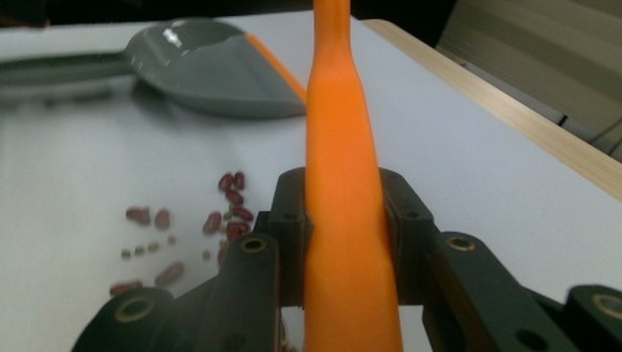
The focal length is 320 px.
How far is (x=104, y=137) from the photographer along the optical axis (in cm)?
25.1

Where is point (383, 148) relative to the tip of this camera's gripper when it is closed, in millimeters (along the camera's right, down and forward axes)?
(54, -29, 161)

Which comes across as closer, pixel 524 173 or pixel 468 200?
pixel 468 200

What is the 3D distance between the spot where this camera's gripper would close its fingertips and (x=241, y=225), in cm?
10.8

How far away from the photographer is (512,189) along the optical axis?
0.827 ft

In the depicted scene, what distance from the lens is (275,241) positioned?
0.072 metres

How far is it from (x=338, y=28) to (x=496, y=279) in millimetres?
79

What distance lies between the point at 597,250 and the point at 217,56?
1.245 feet

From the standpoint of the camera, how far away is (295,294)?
7.8cm

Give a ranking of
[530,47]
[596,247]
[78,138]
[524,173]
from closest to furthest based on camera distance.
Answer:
[596,247]
[78,138]
[524,173]
[530,47]

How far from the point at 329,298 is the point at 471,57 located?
1578 millimetres

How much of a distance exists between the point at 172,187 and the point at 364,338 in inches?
7.47

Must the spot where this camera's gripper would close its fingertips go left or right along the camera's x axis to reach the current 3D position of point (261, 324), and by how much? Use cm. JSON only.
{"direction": "left", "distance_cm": 1.6}

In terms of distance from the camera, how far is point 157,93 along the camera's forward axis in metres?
0.300

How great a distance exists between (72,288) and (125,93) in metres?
0.194

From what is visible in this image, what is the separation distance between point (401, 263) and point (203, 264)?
137mm

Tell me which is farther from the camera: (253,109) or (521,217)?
(253,109)

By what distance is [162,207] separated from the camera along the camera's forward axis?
0.681 ft

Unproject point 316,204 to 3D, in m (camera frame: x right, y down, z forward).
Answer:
(0.002, 0.008, 0.085)

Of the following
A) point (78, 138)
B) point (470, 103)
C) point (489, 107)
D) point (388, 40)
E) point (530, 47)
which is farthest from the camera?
point (530, 47)

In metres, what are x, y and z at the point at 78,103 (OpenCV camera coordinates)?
(-0.203, -0.063, 0.278)

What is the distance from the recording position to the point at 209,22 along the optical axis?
1.215ft

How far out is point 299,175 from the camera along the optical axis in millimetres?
103

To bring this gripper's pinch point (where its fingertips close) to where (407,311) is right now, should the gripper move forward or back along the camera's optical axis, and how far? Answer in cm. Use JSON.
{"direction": "forward", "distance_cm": 6.3}

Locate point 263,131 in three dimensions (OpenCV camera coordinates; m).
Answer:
(-0.040, -0.038, 0.275)

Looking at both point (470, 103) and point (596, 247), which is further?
point (470, 103)

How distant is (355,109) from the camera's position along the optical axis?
3.77 inches
